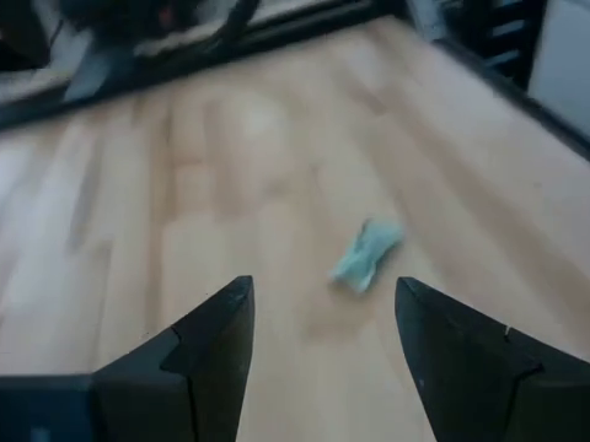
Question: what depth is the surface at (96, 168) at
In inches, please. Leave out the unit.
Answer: 16.2

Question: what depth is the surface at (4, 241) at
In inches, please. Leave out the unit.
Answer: 14.1

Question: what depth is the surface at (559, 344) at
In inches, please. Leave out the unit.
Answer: 7.9

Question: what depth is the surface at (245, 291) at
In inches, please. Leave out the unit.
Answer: 3.7

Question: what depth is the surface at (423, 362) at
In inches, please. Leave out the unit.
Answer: 3.5

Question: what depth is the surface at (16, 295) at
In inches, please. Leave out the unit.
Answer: 12.0

